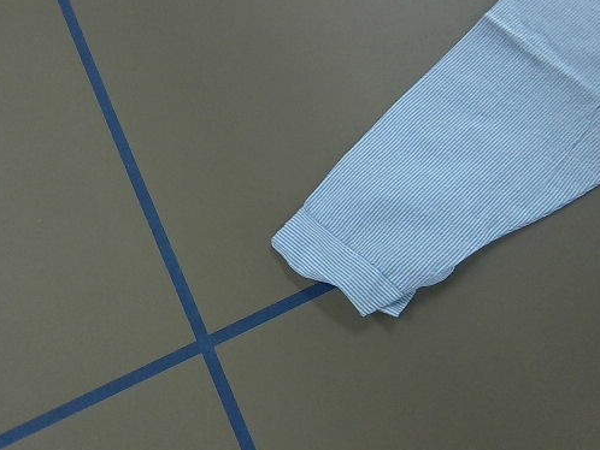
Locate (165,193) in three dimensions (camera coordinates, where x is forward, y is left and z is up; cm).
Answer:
(46.9, 11.3, 2.7)

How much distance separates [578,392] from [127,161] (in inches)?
15.79

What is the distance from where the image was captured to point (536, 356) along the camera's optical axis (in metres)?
0.427

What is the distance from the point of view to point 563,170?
463 millimetres

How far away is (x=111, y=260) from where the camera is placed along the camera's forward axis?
1.494 ft

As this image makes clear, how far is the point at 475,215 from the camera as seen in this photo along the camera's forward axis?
0.452 m

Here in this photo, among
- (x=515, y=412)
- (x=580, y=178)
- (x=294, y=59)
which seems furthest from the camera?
(x=294, y=59)

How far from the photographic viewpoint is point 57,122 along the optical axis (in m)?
0.489

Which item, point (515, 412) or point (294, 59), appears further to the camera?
point (294, 59)

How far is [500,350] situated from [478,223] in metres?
0.100

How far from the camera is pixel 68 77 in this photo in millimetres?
500

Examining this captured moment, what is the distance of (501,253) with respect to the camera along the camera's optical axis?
448 millimetres

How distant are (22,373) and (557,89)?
497mm

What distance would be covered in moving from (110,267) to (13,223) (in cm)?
9.3

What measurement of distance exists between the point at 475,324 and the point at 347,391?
11.1 centimetres

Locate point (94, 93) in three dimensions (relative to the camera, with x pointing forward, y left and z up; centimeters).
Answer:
(49.5, 18.3, 11.8)

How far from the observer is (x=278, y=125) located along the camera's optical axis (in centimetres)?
48.3

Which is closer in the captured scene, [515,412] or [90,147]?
[515,412]

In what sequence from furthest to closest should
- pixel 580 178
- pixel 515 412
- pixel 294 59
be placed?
pixel 294 59, pixel 580 178, pixel 515 412

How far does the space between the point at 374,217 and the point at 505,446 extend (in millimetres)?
194

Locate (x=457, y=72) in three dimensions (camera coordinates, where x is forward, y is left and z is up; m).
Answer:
(0.489, -0.138, 0.134)

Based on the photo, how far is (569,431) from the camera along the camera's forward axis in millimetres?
412

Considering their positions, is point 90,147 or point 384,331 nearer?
point 384,331
